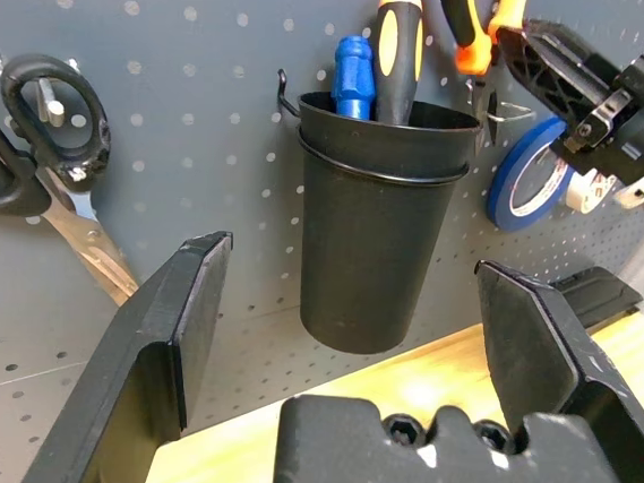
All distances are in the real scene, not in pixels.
<question>How far are point (x=584, y=354) and point (x=248, y=100) from each other?</question>
<answer>20.2 cm</answer>
<question>Given 15 cm, is point (x=584, y=354) nearer the camera than that? (Y/N)</question>
<answer>Y</answer>
<question>In terms of distance to the camera, which is greater: point (x=480, y=26) or point (x=332, y=320)?</question>
<answer>point (x=480, y=26)</answer>
<question>If you measured straight from point (x=480, y=26) to point (x=143, y=167) with a ruler, what would you get?</question>
<answer>20.7 cm</answer>
<question>Can you tell how far point (x=143, y=167) is from the camera?</question>
<answer>22.5 cm</answer>
<question>Estimate the real-world distance between point (x=570, y=109) and point (x=357, y=127).</question>
<answer>15.7 cm</answer>
